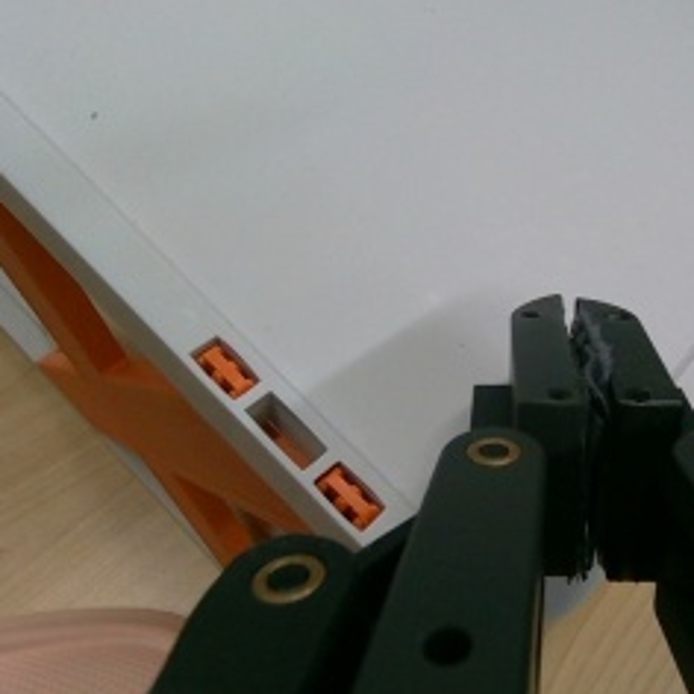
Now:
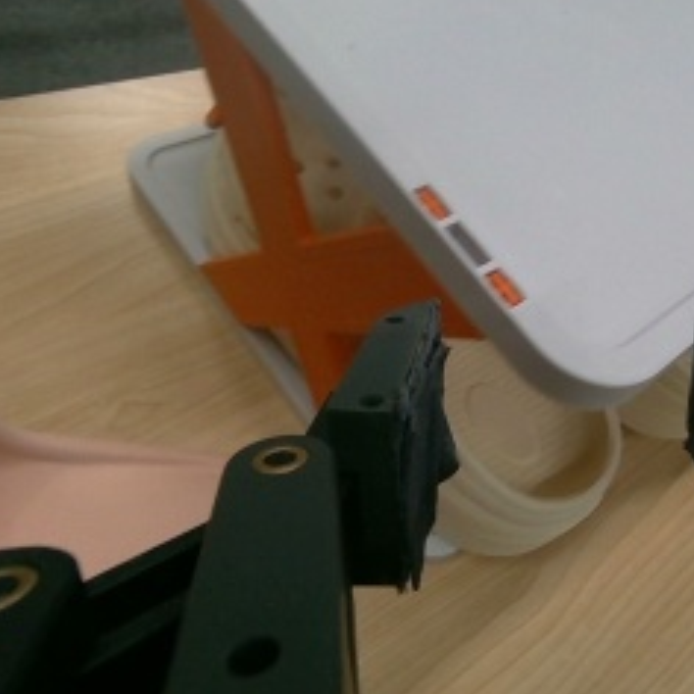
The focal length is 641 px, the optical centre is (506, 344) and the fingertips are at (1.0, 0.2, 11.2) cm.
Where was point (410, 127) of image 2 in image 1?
[192, 235]
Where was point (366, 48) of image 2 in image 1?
[120, 112]
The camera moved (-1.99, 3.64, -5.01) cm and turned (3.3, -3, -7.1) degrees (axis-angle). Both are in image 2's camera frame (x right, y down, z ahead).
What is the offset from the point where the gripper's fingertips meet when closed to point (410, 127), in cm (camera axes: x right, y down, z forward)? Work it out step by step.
Same point in image 1: (192, 235)
Lens distortion: small
Corrected for the turn = (192, 235) rotated by (-3.3, 3, 7.1) degrees = (248, 240)
Parallax in x = 248 - 410 = -162 px
Pixels from centre = 248 - 506 = -258 px
Depth = (focal length * move right - pixels from centre * move ahead) / parallax = (641 * (-1.99) - (-258) * (-5.01)) / (-162) = (-1275.59 - 1292.58) / (-162) = -2568.17 / (-162) = 15.9 cm
Right of the camera = (x - centre x) * depth / focal length = (410 - 506) * 15.9 / 641 = -2.4 cm
Down from the camera = (y - centre y) * depth / focal length = (127 - 344) * 15.9 / 641 = -5.4 cm
Offset = (right, down, depth) - fingertips = (-2.4, -5.4, 15.9) - (1.0, 0.2, 11.2) = (-3.4, -5.6, 4.7) cm
Is that point where the fingertips would close? no
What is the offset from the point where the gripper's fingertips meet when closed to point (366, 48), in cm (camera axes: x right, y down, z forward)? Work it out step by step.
Same point in image 1: (120, 112)
Lens distortion: small
Corrected for the turn = (120, 112) rotated by (-3.3, 3, 7.1) degrees = (199, 117)
Parallax in x = 199 - 366 = -167 px
Pixels from centre = 199 - 506 = -307 px
Depth = (focal length * move right - pixels from centre * move ahead) / parallax = (641 * (-1.99) - (-307) * (-5.01)) / (-167) = (-1275.59 - 1538.07) / (-167) = -2813.66 / (-167) = 16.8 cm
Right of the camera = (x - centre x) * depth / focal length = (366 - 506) * 16.8 / 641 = -3.7 cm
Down from the camera = (y - centre y) * depth / focal length = (48 - 344) * 16.8 / 641 = -7.8 cm
Offset = (right, down, depth) - fingertips = (-3.7, -7.8, 16.8) - (1.0, 0.2, 11.2) = (-4.7, -8.0, 5.6) cm
Is that point where the fingertips would close? no
